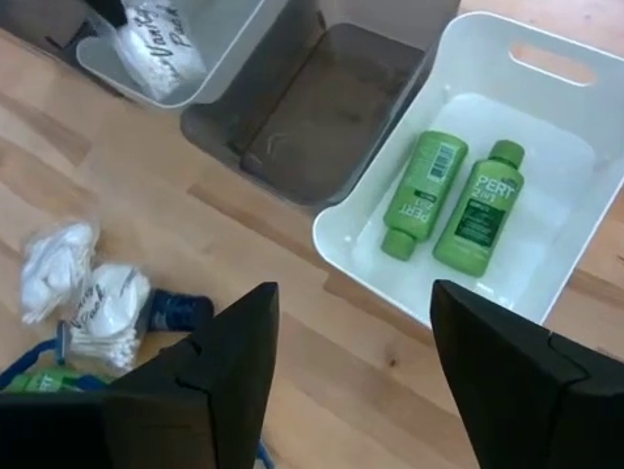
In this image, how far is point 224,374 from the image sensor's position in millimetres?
64

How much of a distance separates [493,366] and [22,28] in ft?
2.100

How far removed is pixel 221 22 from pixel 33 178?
0.252 m

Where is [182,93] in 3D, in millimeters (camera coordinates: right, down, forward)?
(-108, -117, 357)

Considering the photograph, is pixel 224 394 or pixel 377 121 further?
pixel 377 121

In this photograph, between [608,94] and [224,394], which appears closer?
[224,394]

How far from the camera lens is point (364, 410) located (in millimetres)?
302

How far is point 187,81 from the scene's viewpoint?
1.194ft

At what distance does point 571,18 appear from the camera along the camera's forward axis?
341 mm

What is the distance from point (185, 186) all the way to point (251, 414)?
34.0 centimetres

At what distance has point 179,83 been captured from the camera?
0.359 meters

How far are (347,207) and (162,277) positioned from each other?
18.4 centimetres

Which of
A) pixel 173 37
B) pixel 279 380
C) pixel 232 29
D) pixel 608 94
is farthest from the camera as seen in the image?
pixel 232 29

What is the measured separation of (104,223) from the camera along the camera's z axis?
0.406 m

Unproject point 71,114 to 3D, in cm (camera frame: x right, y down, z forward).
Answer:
(-25.6, -12.7, 45.7)

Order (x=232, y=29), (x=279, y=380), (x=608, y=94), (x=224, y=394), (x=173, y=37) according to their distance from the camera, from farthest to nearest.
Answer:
(x=232, y=29), (x=173, y=37), (x=279, y=380), (x=608, y=94), (x=224, y=394)

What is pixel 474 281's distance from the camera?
30.3 cm

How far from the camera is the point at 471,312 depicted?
0.084 meters

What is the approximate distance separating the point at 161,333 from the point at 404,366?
0.654 feet

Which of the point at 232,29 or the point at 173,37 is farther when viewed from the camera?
the point at 232,29

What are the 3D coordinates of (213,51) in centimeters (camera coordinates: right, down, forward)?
(-9.8, -18.3, 42.8)

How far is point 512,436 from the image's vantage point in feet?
0.232

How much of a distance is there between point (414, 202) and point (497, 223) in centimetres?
5.8
